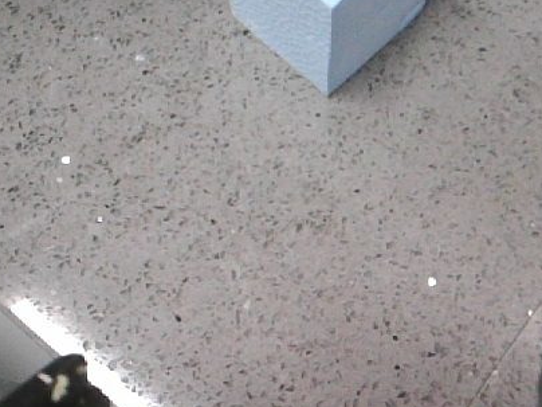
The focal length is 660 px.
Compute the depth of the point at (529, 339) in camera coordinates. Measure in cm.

23.9 centimeters

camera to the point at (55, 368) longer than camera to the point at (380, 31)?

no

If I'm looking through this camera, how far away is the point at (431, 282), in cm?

24.8 centimeters

